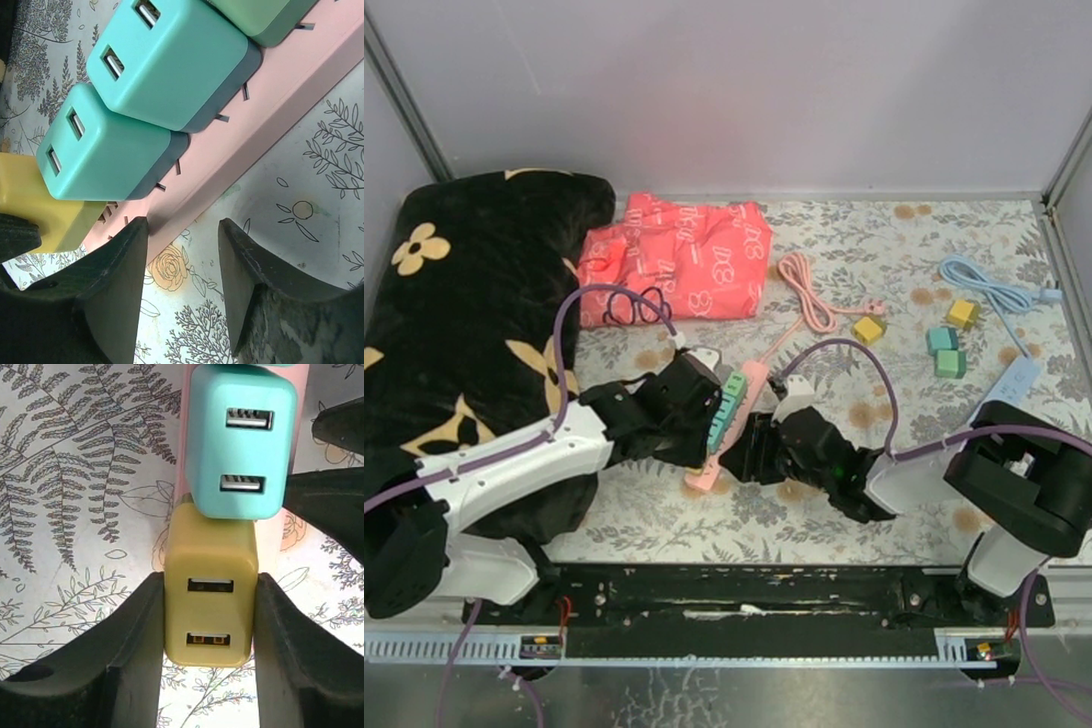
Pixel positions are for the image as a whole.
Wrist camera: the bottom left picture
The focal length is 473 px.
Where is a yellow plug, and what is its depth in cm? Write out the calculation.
Location: (212, 622)
Edge pixels: (206, 667), (214, 520)
Apparent size = √((214 - 206)² + (667 - 520)²) = 147 px
Actual size ≈ 4.3 cm
Depth = focal length · actual size / apparent size = 473 · 4.3 / 147 = 13.8 cm
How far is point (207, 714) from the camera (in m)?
0.254
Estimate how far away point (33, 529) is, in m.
0.204
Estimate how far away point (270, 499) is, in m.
0.133
